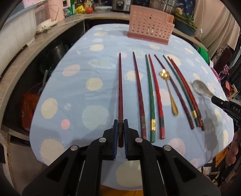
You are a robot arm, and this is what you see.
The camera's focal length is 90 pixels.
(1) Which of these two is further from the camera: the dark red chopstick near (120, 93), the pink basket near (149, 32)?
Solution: The pink basket
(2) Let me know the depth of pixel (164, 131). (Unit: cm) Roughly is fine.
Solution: 14 centimetres
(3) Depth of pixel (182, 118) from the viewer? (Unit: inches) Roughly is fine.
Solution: 6 inches
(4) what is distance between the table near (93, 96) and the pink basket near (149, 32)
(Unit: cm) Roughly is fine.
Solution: 33 centimetres
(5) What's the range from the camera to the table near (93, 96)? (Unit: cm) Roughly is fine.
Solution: 17 centimetres
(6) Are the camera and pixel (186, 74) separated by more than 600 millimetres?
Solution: No
